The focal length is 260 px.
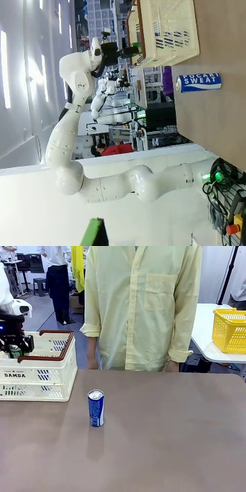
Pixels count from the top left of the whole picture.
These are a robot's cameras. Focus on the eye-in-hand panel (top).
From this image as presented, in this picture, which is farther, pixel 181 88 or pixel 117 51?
pixel 117 51

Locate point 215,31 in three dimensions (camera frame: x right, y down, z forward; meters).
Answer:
(0.275, -0.285, 0.717)

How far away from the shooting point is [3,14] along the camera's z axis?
3.177 m

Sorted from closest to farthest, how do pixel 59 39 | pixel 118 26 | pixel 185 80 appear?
pixel 185 80 → pixel 59 39 → pixel 118 26

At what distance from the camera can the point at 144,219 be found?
2.114 m

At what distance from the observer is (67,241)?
81.13 inches

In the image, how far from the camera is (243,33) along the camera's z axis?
0.562 metres

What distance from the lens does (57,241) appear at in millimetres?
2059

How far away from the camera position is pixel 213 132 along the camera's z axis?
833 millimetres

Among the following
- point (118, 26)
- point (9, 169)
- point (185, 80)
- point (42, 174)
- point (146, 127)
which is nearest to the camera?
point (185, 80)

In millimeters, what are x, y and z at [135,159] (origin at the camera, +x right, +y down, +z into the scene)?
(94, 295, 2038)

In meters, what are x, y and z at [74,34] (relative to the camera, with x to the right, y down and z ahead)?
(-1.465, -2.574, 7.109)

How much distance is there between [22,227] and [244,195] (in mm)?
1913

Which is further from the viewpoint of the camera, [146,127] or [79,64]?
[146,127]

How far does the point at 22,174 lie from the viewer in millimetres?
1993

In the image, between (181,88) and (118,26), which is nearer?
(181,88)

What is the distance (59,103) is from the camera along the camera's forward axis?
5611 mm

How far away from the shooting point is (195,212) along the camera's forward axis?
7.133 feet

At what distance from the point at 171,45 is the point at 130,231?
1.763 meters

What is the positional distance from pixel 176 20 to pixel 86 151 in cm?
471.7

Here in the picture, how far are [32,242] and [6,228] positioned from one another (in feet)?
0.903

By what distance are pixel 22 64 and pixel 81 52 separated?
128.74 inches

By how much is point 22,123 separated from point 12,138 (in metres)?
0.452
